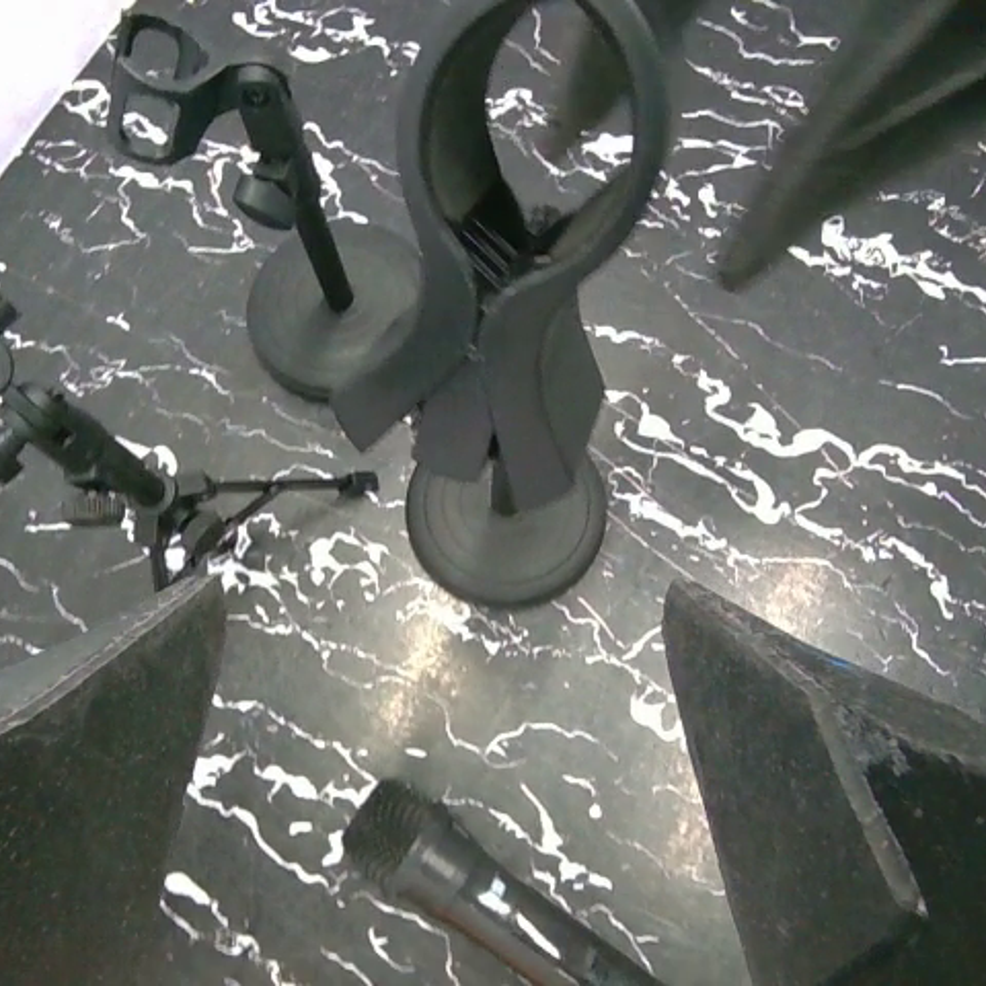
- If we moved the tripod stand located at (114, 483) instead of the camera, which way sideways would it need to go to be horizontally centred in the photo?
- Right.
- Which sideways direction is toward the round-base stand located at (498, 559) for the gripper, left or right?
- Right.
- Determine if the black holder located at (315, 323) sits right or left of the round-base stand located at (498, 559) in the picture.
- Left.
